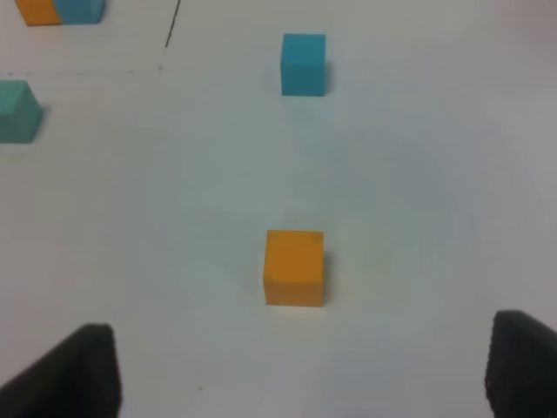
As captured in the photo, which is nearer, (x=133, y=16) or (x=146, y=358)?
(x=146, y=358)

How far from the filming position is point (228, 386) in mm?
350

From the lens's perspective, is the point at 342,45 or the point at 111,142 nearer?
the point at 111,142

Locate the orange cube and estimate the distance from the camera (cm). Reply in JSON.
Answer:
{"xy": [293, 267], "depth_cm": 35.7}

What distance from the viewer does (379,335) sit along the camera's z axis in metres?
0.368

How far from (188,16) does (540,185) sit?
0.398m

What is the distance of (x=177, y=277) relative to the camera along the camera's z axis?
1.306ft

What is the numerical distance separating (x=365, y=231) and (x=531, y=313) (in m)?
0.129

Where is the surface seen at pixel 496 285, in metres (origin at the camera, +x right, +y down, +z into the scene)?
(0.157, 0.055, 0.388)

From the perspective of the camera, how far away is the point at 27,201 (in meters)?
0.444

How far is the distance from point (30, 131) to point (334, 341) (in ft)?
1.082

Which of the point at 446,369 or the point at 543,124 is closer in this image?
the point at 446,369

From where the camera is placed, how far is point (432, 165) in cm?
45.5

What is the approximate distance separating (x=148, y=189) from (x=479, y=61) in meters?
0.346

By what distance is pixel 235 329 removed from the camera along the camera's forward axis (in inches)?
14.69

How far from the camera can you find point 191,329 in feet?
1.226

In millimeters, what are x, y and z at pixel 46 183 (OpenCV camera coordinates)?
(-199, -22, 454)

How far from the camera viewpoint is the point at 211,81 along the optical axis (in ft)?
1.724
